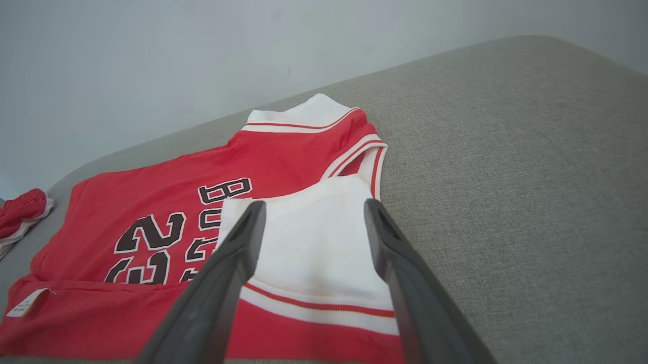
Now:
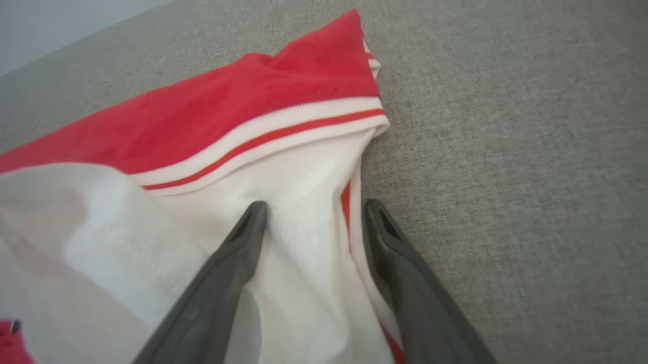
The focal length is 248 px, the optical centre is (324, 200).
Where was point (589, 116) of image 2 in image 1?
[496, 165]
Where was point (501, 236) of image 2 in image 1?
[449, 220]
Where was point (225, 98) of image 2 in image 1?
[309, 164]
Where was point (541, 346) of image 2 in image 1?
[469, 264]
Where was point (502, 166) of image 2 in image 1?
[450, 190]
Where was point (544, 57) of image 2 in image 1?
[475, 139]
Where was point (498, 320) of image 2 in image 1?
[448, 255]
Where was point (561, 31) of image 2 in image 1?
[486, 124]
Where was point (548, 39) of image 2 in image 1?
[478, 129]
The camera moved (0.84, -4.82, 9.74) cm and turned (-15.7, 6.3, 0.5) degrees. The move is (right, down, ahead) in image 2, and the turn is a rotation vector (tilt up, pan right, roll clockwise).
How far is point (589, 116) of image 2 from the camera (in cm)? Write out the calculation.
Same point in image 1: (496, 165)
Lens distortion: too large to triangulate
Depth ~ 9.2 cm
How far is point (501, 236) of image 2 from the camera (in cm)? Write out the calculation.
Same point in image 1: (449, 220)
Lens distortion: small
Corrected for the turn = (449, 220) rotated by (15.7, -6.3, -0.5) degrees = (418, 151)
Shift in y = 151 - 236 = -85 px
Pixels from centre = 151 - 200 = -49 px
Depth = (focal length * move down - pixels from centre * move ahead) / shift = (248 * (-4.82) - (-49) * 9.74) / (-85) = (-1195.36 - (-477.26)) / (-85) = -718.1 / (-85) = 8.4 cm
